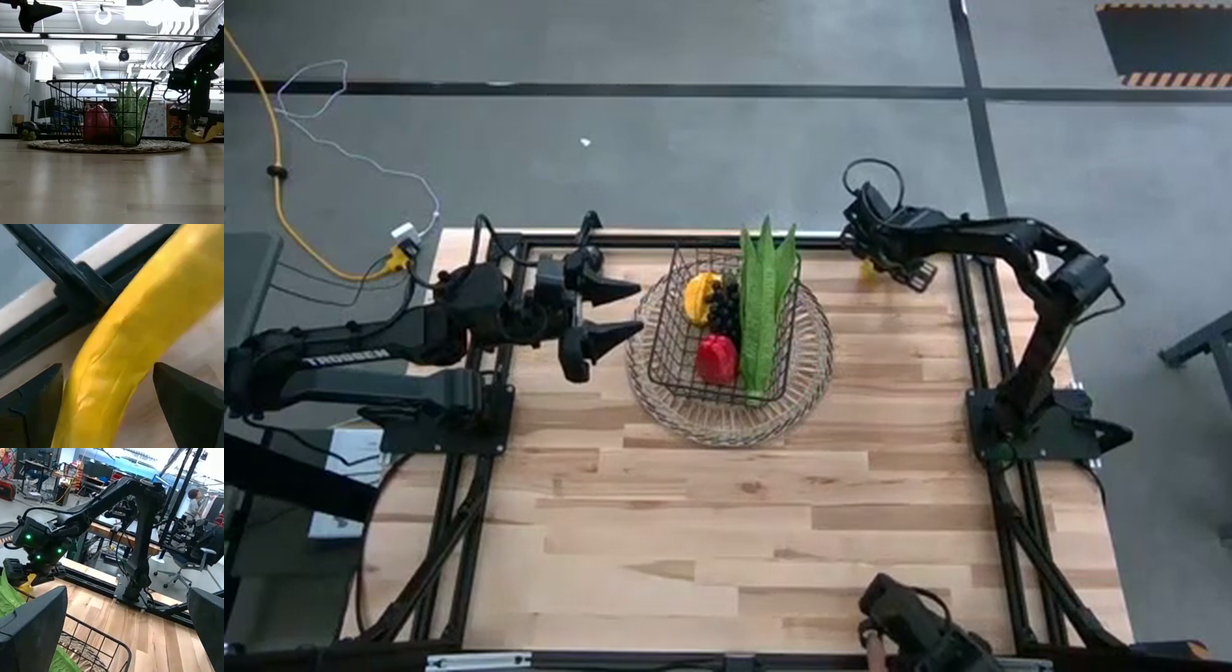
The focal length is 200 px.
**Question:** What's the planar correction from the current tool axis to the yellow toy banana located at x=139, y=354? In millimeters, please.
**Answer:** Right 12 mm; up 13 mm.

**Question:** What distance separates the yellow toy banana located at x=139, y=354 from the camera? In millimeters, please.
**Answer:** Roughly 96 mm.

